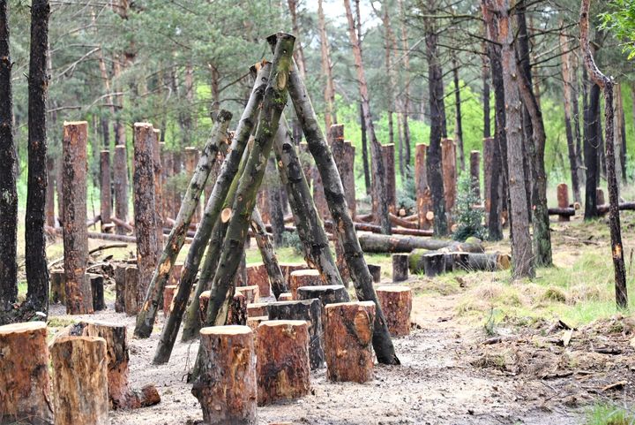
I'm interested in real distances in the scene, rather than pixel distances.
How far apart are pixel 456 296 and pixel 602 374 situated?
381 inches

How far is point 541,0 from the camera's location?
69.3 feet

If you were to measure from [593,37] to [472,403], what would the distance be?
95.4 ft

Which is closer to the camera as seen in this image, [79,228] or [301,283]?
[301,283]

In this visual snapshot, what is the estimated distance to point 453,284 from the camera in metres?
22.5

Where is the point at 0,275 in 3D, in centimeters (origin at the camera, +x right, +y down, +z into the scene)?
(-306, 60, 1568)

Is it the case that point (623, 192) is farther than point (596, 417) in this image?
Yes

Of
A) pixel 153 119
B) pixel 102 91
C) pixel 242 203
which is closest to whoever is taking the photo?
pixel 242 203

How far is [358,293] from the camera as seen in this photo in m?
12.9

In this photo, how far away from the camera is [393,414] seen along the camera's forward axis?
9.73m

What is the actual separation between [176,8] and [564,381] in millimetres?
30834

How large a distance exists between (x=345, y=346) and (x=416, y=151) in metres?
32.2

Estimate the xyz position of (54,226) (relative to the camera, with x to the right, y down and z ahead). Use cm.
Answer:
(-756, 41, 4668)

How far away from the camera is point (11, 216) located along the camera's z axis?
1556 cm

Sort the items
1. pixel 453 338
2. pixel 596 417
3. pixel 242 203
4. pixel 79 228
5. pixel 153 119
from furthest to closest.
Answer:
pixel 153 119
pixel 79 228
pixel 453 338
pixel 242 203
pixel 596 417

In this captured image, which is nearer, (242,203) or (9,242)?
(242,203)

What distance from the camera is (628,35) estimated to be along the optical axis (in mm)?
15058

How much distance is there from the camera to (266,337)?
10.5 m

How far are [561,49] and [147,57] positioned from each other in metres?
14.7

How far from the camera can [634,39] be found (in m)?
14.6

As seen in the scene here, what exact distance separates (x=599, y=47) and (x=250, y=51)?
7.79 m

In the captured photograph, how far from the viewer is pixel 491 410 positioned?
32.8ft

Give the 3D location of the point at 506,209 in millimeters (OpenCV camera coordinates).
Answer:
(4850, -68, 41664)
